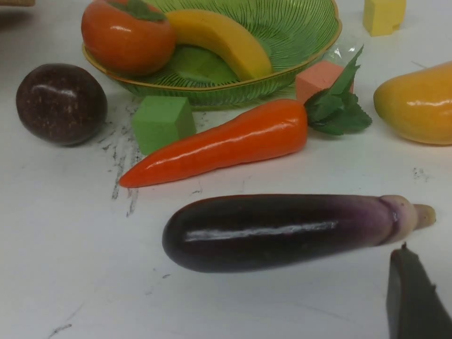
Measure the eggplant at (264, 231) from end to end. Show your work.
Real span: about 16.9 cm
Endpoints: (162, 237), (434, 222)
Span in pixels = sqrt((434 - 162)^2 + (237 - 222)^2) = 272 px
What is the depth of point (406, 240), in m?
0.270
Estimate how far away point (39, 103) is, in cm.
32.2
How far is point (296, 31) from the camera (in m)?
0.464
